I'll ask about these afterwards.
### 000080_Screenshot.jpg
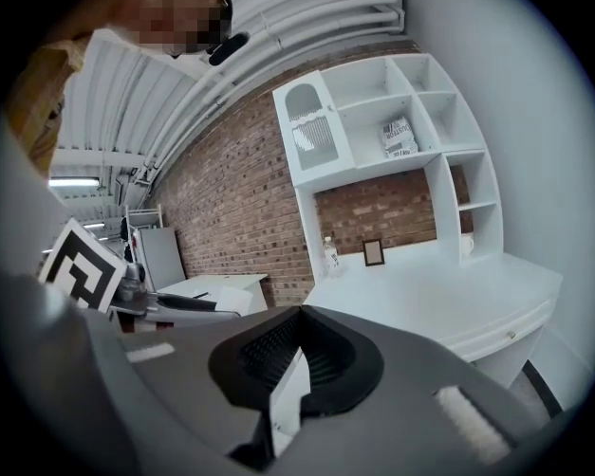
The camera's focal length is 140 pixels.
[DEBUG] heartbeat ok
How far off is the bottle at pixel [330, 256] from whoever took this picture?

0.711 m

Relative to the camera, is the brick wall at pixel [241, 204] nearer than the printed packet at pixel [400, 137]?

no

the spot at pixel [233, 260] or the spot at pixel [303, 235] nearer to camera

the spot at pixel [303, 235]

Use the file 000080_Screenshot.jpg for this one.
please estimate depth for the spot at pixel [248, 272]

1.284 m

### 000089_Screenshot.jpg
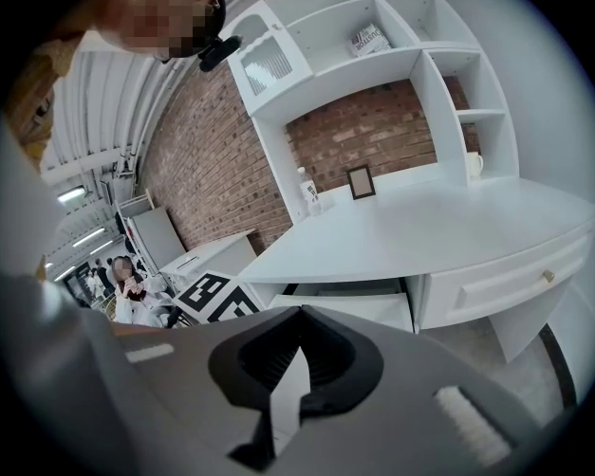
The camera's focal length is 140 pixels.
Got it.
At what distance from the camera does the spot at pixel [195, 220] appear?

1.467 m

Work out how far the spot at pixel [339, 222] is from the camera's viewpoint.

0.442 m

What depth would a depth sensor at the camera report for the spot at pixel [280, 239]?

0.504 m

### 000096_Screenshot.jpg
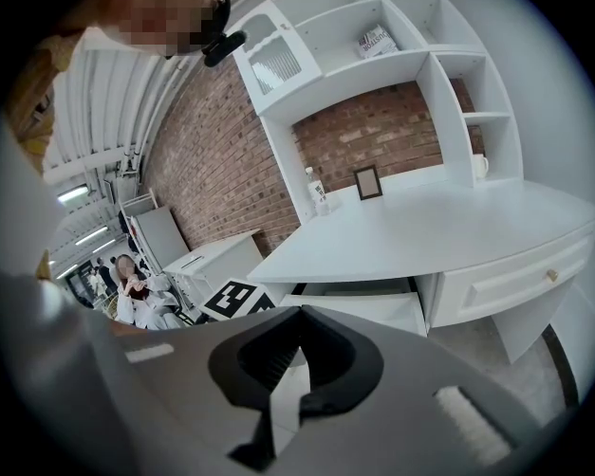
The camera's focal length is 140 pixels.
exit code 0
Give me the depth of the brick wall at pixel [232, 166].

0.985 m

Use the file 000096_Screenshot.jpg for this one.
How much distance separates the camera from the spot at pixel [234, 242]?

0.948 m

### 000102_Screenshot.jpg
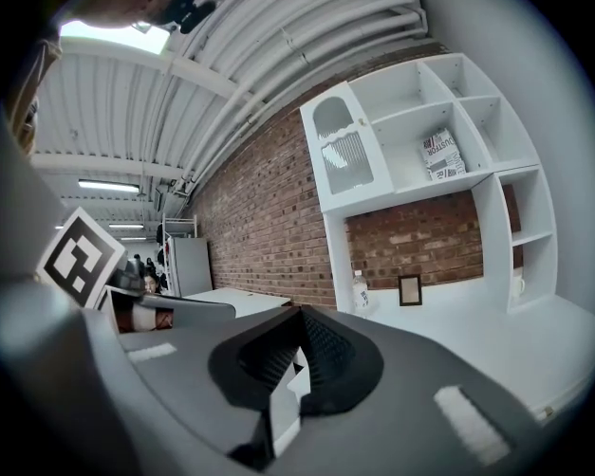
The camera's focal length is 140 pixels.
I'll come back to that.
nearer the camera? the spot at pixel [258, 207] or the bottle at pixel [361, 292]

the bottle at pixel [361, 292]

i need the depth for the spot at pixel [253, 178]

1.369 m

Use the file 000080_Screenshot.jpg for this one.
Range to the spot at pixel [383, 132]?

0.607 m

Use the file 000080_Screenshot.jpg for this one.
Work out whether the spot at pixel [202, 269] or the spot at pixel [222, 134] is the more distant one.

the spot at pixel [202, 269]

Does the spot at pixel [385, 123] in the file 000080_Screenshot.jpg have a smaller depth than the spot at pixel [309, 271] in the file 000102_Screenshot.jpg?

yes

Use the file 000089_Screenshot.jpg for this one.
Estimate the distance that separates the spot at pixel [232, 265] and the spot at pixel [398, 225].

0.938 m

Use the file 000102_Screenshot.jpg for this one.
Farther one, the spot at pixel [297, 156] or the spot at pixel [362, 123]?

the spot at pixel [297, 156]

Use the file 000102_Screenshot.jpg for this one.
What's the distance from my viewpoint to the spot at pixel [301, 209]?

1.030 m

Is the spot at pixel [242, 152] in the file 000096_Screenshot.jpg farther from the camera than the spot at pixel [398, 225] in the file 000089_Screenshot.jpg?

yes

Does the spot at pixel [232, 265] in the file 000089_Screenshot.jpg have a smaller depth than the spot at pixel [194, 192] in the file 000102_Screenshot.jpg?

yes

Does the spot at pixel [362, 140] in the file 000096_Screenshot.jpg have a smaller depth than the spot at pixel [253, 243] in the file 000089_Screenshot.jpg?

yes

